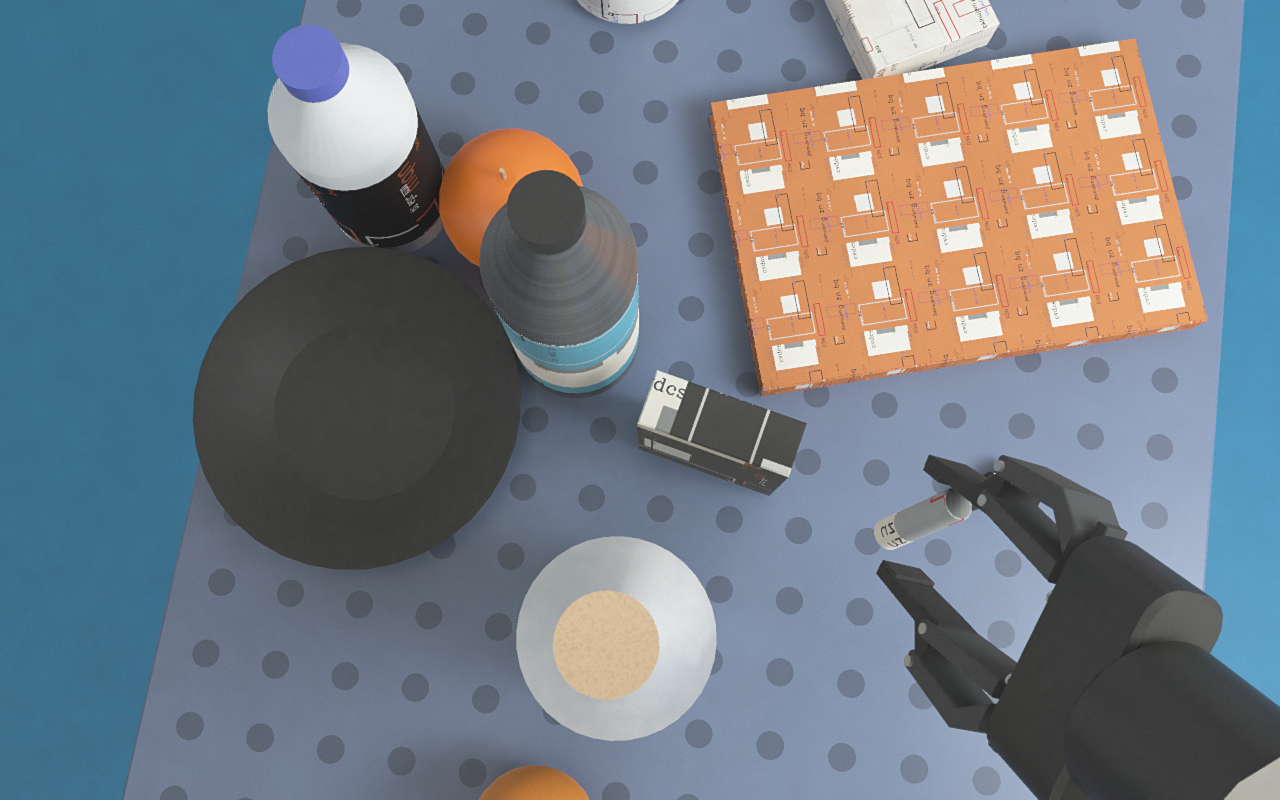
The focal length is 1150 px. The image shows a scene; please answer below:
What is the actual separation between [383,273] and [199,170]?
0.867 metres

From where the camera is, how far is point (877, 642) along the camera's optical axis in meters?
0.618

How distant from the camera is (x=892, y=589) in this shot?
1.613ft

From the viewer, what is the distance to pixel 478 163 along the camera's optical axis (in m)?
0.595

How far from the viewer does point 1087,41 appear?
0.681 m

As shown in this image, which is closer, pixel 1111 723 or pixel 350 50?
pixel 1111 723

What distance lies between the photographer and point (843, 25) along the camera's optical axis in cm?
67.2

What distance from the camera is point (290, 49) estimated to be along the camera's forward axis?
1.627 ft

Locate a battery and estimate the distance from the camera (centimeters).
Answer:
[922,519], 49.1 centimeters

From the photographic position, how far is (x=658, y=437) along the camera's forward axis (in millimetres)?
571

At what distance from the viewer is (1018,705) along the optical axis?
0.398 metres

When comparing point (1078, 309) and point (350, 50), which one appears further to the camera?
point (1078, 309)

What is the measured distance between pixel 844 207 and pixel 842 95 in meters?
0.067

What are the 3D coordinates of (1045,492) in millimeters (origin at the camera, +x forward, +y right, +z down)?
(418, 147, 34)

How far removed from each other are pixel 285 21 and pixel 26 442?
58.9 cm

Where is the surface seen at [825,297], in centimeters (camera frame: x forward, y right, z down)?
(63.4, 10.2, -5.6)

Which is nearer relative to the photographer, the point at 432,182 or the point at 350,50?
the point at 350,50

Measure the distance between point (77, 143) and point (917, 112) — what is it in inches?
44.40

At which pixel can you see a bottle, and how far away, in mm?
[616, 638], 324 mm
